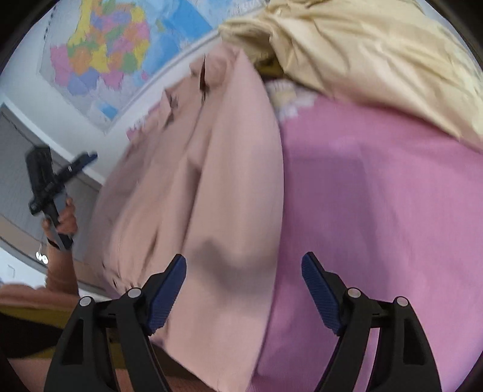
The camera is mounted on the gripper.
**distance from pixel <296, 75> to the sheet at <377, 211> in millimeters? Roughly is fine. Tell me briefly.**
roughly 207 mm

**Kindly provide the distance between pixel <359, 310> and pixel <290, 314>. (in millimeters) Roughly is fine. Tell me briefly.**
~68 mm

**Estimate how far from the lens the sheet at <377, 211> is. (in millimeters) Roughly is fine. Tell me briefly.**
I'd say 106 mm.

**Camera distance of pixel <290, 314> in millimeters? Roughly is fine. Tell me briefly.**
It's about 109 mm away.

**Which has the larger distance to the camera, pixel <181, 100> or pixel <329, 351>? Tell me briefly.**
Pixel <181, 100>, I'd say.

**How far is pixel <158, 210> from pixel <298, 193> in millimeters? Roughly is fine. Tell me briefly.**
Around 178 mm.

**Can you tell if pixel <296, 75> is closer to the camera than pixel <359, 310>? Reply YES or NO.**
NO

**depth from camera for pixel <158, 210>
(in millimeters) Roughly is fine. Tell me briefly.**
I'd say 229 mm.

